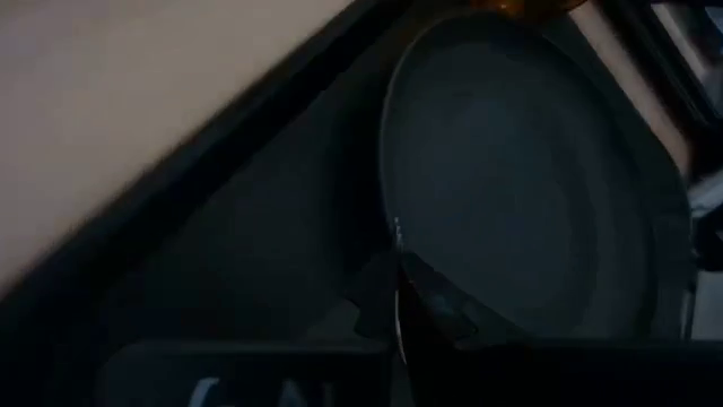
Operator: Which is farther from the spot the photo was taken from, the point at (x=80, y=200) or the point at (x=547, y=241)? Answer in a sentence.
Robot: When the point at (x=80, y=200) and the point at (x=547, y=241) are compared by camera distance, the farther is the point at (x=547, y=241).
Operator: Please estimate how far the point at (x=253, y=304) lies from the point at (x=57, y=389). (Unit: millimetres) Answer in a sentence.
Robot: The direct distance between the point at (x=253, y=304) and the point at (x=57, y=389) works out to 71 mm.
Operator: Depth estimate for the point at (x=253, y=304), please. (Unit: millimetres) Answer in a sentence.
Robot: Along the camera's viewing axis, the point at (x=253, y=304) is 163 mm out.
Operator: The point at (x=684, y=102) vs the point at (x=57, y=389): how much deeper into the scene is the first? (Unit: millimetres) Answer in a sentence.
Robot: The range offset of the point at (x=684, y=102) beyond the point at (x=57, y=389) is 286 mm.
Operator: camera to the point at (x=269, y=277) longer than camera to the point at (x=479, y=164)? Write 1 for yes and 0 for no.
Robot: 0
